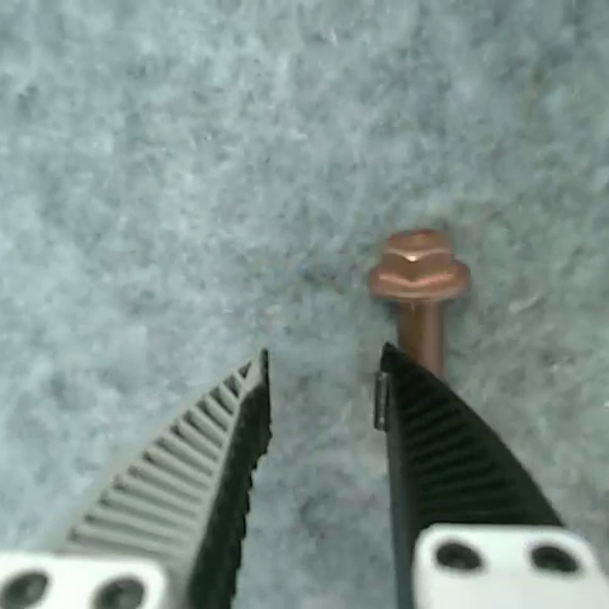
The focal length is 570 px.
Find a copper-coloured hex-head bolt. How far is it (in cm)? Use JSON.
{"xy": [418, 273], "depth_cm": 12.3}
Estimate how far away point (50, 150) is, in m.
0.121
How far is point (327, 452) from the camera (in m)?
0.146
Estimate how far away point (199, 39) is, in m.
0.115
